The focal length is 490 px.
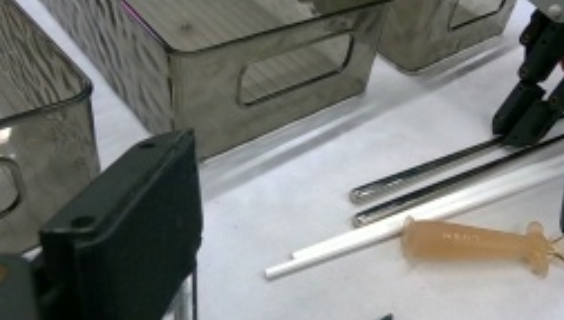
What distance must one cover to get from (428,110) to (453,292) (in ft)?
0.479

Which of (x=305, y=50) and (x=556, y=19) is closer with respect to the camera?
(x=556, y=19)

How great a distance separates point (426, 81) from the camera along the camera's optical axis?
14.42 inches

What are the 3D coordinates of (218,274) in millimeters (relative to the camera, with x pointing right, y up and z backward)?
(-28, -52, -235)

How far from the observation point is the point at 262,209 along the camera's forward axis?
26.4 centimetres

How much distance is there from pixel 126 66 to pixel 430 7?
0.674ft

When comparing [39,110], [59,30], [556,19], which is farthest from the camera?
[59,30]

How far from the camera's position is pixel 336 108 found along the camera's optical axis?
0.330 m

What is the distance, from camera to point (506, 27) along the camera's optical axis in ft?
1.467

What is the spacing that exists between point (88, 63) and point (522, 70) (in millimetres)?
288

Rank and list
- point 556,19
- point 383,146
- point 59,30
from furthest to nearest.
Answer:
1. point 59,30
2. point 383,146
3. point 556,19

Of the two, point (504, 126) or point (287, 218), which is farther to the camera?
point (504, 126)

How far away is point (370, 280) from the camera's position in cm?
23.8

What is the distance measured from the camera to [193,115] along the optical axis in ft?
0.834

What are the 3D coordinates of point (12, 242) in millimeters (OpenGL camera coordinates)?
(-112, -34, -222)

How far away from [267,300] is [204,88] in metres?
0.106

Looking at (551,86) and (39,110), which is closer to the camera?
(39,110)

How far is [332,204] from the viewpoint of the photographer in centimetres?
27.0

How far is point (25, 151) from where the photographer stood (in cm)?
19.7

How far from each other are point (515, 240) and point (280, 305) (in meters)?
0.128

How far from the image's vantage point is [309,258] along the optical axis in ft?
0.796

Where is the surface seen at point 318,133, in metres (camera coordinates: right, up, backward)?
(0.024, 0.017, -0.312)

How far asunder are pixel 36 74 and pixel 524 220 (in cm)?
27.5
